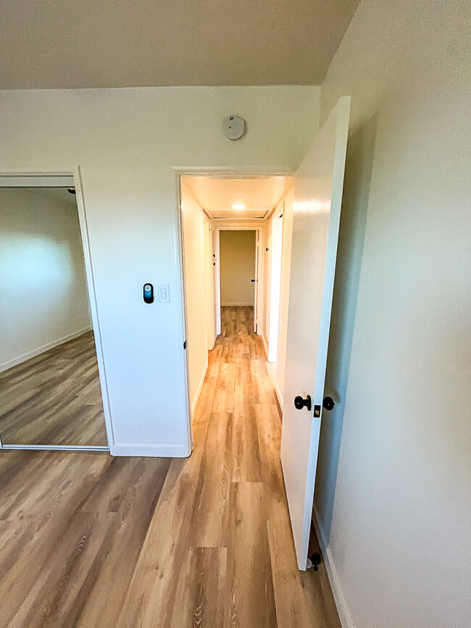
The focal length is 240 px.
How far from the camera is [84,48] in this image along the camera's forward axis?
3.70 ft

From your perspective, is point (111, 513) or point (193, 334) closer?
point (111, 513)

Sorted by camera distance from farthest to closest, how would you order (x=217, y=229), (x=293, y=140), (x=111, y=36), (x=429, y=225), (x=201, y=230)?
(x=217, y=229) > (x=201, y=230) > (x=293, y=140) > (x=111, y=36) > (x=429, y=225)

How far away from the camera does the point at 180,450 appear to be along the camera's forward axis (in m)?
1.88

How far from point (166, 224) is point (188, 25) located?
2.85 ft

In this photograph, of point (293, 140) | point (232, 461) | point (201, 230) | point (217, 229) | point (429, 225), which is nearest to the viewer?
point (429, 225)

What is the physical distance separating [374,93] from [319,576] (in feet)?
6.76

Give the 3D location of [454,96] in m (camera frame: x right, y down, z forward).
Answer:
(0.46, -0.45, 0.50)

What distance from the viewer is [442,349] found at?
535mm

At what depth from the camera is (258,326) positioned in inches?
193

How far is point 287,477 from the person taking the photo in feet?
4.95

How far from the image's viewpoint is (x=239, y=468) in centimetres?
178

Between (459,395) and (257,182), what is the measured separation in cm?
182

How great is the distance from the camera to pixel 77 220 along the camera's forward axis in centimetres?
201

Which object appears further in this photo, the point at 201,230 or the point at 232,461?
the point at 201,230

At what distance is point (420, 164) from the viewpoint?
60cm

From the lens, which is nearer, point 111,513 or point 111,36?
point 111,36

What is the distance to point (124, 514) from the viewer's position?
1.46 m

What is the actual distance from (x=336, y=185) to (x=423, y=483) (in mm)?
878

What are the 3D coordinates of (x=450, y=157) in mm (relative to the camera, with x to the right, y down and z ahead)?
(459, -334, 512)

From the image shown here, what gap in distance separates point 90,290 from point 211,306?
2.70 m

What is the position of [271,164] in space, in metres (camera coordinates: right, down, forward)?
(0.22, -0.92, 1.47)

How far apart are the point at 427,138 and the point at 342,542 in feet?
4.94
